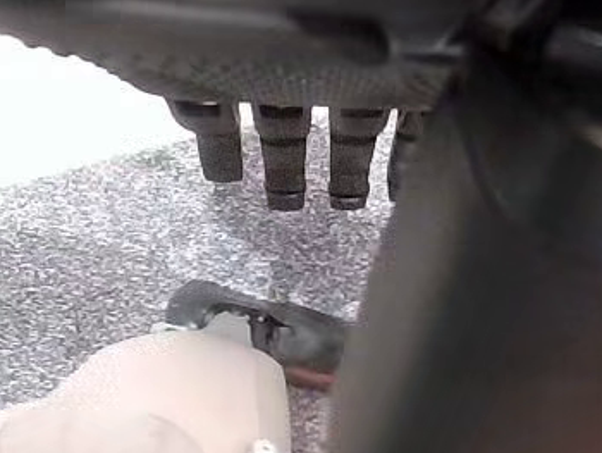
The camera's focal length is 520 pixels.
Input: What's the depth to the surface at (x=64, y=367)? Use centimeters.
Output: Estimated at 45.4 cm.
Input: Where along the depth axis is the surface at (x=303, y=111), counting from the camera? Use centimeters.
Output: Roughly 17.4 cm from the viewpoint.
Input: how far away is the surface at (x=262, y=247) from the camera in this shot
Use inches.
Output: 18.8 in, roughly.
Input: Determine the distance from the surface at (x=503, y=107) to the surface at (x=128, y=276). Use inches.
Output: Estimated: 17.7 in.
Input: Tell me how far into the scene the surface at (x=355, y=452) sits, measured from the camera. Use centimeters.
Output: I'd say 7.2 cm.
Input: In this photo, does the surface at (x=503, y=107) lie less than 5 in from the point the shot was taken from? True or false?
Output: true
